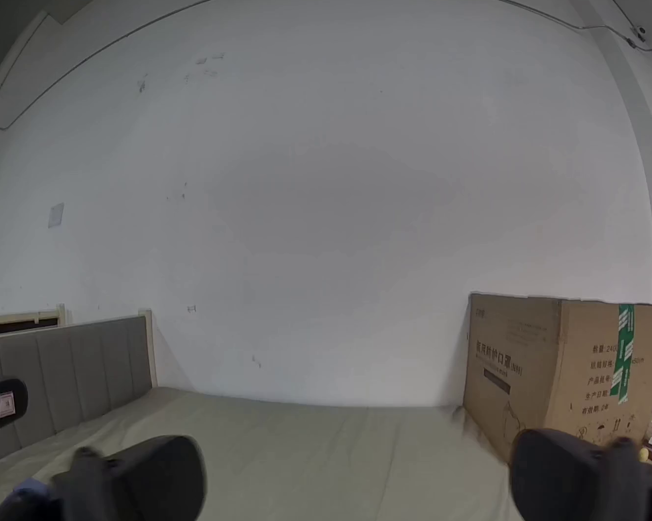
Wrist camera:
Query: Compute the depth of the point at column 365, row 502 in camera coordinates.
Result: 46.7 cm from the camera.
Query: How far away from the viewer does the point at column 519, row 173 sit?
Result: About 109.4 cm from the camera.
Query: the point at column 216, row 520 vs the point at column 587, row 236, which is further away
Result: The point at column 587, row 236 sits farther back.
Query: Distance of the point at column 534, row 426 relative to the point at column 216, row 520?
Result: 79.6 cm or so.
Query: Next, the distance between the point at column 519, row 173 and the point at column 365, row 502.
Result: I get 143.9 cm.
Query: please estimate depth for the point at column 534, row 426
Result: Depth: 48.4 cm.
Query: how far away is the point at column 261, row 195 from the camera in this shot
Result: Somewhere near 124.0 cm.
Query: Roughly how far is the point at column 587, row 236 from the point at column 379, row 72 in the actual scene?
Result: Around 134.8 cm.
